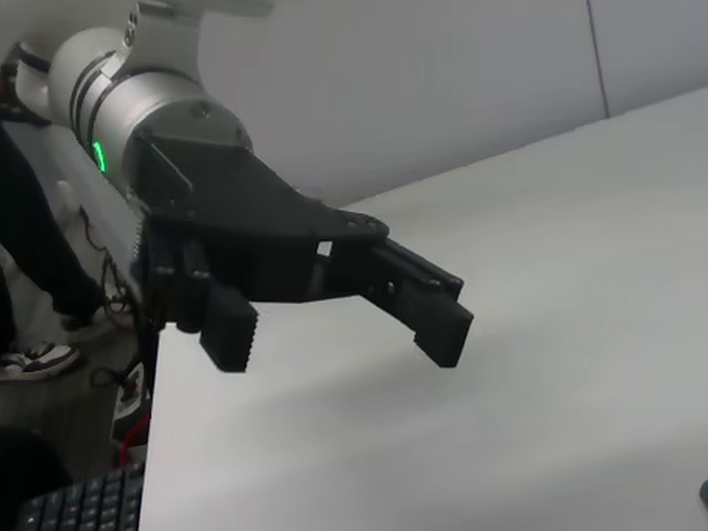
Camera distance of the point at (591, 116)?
about 807 millimeters

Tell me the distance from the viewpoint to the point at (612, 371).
about 482 millimeters

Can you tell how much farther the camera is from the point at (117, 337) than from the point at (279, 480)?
about 1673 millimeters

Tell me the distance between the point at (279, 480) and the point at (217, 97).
about 380 millimeters

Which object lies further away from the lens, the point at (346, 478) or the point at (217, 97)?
the point at (217, 97)

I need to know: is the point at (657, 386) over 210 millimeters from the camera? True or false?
true

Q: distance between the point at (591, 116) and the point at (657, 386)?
about 399 millimeters

